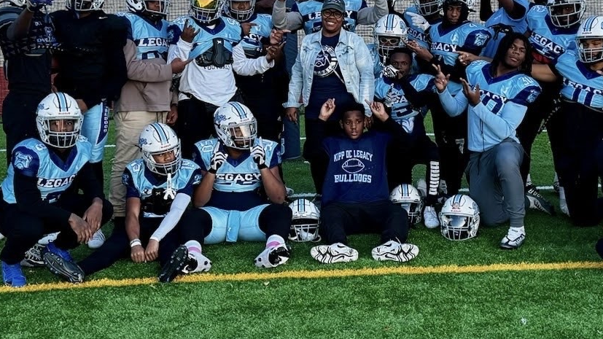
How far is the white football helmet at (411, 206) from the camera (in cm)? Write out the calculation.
Endpoints: (396, 186), (421, 220)
Actual size ~ 31.8 cm
Size in pixels = sqrt((421 - 396)**2 + (220 - 186)**2) = 42 px
Focal length ~ 910 px
Depth = focal length * actual size / size in pixels = 910 * 31.8 / 42 = 689.0 cm
